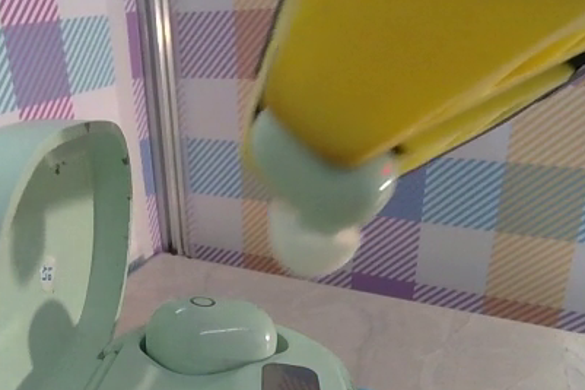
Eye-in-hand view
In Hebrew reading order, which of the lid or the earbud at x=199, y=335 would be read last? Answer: the lid
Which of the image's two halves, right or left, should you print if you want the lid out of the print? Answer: right
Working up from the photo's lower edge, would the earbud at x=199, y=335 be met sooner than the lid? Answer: yes
